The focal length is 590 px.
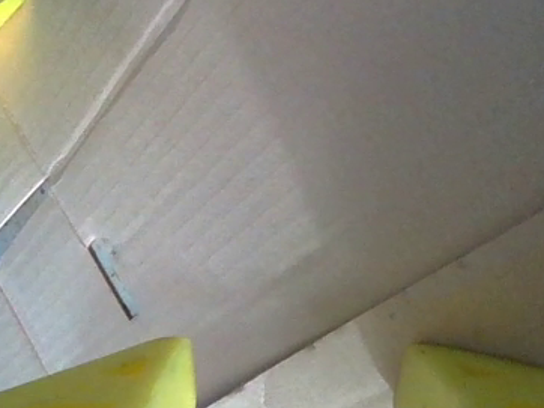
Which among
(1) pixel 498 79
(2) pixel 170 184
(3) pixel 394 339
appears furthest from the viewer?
(2) pixel 170 184

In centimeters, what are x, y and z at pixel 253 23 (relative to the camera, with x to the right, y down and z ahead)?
(-0.3, -2.9, 9.4)

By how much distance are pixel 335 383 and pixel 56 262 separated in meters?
0.08

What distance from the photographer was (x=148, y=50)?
0.11 meters

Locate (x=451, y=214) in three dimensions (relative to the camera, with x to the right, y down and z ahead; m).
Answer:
(0.025, 0.001, 0.083)

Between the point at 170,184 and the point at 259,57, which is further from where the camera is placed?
the point at 170,184

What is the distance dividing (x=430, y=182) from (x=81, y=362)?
10.7cm

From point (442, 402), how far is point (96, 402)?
4.4cm

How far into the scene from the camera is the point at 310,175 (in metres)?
0.10

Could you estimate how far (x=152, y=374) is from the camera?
3.14 inches

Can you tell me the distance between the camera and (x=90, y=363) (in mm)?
85

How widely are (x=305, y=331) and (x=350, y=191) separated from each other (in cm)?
2.8

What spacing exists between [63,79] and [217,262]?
0.175 feet

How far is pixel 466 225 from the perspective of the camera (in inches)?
3.22

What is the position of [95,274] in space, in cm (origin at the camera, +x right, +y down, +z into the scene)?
(-4.0, 1.6, 13.9)

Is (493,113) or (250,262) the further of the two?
(250,262)

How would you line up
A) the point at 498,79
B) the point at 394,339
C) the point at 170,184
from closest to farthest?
the point at 498,79
the point at 394,339
the point at 170,184

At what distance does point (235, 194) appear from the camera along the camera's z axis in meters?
0.11

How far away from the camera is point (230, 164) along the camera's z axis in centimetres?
10.5

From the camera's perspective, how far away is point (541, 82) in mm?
71

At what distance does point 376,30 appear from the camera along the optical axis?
0.08 m

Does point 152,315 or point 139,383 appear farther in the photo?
point 152,315

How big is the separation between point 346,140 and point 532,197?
2.8 centimetres
